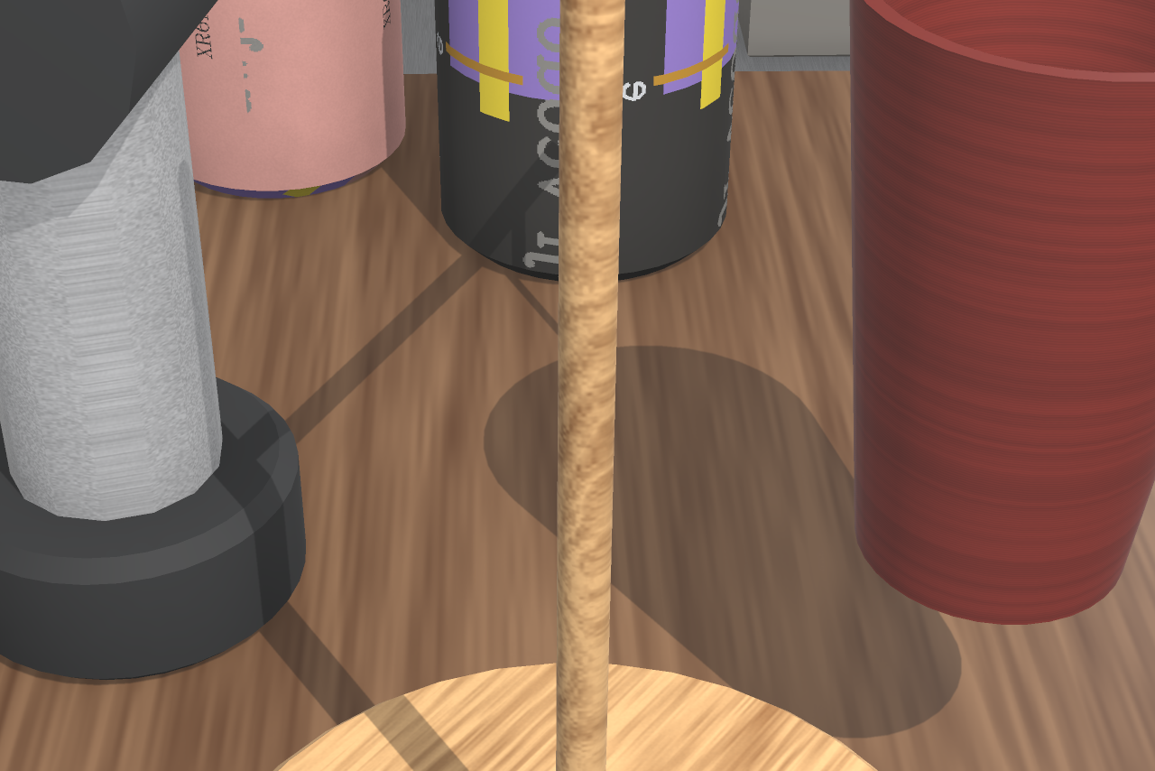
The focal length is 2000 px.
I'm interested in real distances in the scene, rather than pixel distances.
Query: Can you estimate how far the spot at (x=887, y=397) is from the spot at (x=1101, y=319)? A rough figure will do. Spell it out.
Result: forty-four millimetres
Query: Which of the two, the spot at (x=370, y=719) or the spot at (x=887, y=397), is further from the camera?
Result: the spot at (x=370, y=719)
Query: Depth reading at the spot at (x=189, y=225)? A rough figure will do. Spell it out.
Result: four hundred eighteen millimetres
Query: Need the closer of the spot at (x=1101, y=319) and the spot at (x=945, y=710) to the camera.
Result: the spot at (x=1101, y=319)
Query: Give me the depth of the spot at (x=1094, y=467). A rough figure will do. Spell it out.
Result: three hundred forty-three millimetres
Query: What is the distance between the camera and the spot at (x=441, y=725)? A rough figure will do. Spell it out.
Result: four hundred sixteen millimetres
